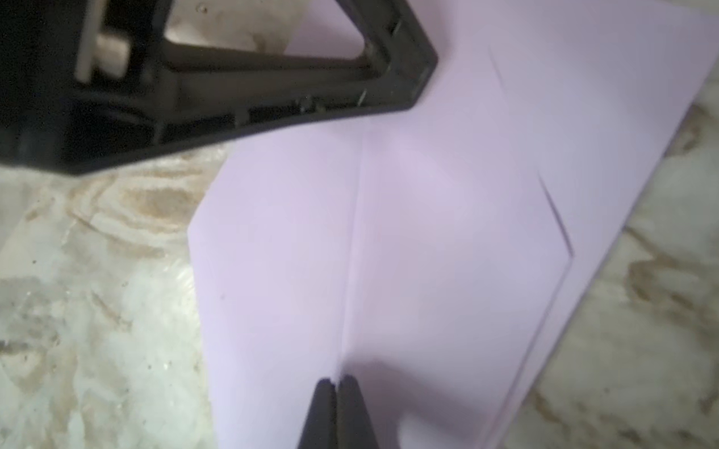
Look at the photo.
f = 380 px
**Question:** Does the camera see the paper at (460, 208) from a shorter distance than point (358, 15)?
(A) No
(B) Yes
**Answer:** A

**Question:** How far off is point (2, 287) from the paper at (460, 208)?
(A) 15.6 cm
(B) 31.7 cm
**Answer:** A

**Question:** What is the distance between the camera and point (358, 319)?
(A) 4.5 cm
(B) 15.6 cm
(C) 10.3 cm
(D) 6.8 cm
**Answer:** C

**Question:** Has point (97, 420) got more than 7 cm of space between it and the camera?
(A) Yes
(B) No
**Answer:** A

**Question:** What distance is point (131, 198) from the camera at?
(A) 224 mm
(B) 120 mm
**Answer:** B

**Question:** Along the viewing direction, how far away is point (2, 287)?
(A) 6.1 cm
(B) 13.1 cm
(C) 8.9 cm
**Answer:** B

